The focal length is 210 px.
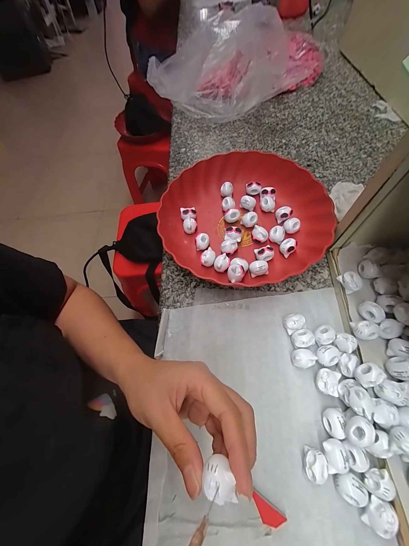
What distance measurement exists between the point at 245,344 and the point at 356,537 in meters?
0.19

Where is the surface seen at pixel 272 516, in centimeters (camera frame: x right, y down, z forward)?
(6.3, 22.5, 19.8)

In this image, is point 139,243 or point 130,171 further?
point 130,171

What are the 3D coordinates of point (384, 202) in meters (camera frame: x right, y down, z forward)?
(0.187, -0.073, 0.223)

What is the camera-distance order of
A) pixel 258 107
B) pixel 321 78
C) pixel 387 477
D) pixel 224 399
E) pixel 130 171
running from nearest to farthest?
pixel 224 399, pixel 387 477, pixel 258 107, pixel 321 78, pixel 130 171

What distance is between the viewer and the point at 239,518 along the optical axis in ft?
0.67

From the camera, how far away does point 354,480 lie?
0.644 ft

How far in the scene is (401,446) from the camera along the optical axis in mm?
181

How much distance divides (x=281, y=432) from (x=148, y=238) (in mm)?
539

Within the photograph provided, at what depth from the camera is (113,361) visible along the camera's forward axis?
0.20 m

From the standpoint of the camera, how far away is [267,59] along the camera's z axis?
0.46 meters

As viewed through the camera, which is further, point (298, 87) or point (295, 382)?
point (298, 87)

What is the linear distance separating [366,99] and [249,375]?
2.320 ft

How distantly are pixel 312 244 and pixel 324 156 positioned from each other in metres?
0.25

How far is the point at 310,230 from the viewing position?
330 millimetres

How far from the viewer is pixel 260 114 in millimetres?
534

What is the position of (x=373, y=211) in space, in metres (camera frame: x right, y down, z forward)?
(0.186, -0.067, 0.235)

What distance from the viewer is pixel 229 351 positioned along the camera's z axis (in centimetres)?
26.6

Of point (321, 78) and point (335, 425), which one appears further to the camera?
point (321, 78)

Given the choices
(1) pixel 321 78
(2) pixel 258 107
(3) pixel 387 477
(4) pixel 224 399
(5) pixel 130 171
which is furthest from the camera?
(5) pixel 130 171

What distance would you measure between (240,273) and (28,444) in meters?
0.26

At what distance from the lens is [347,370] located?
237 mm

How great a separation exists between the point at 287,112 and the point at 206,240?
444 mm
